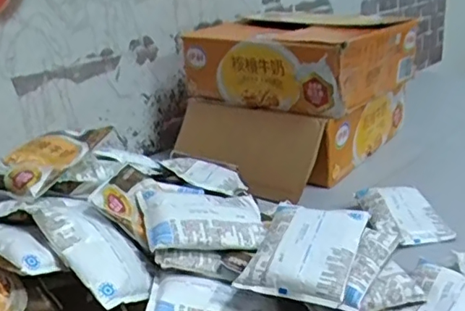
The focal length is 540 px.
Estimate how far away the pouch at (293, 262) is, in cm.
51.4
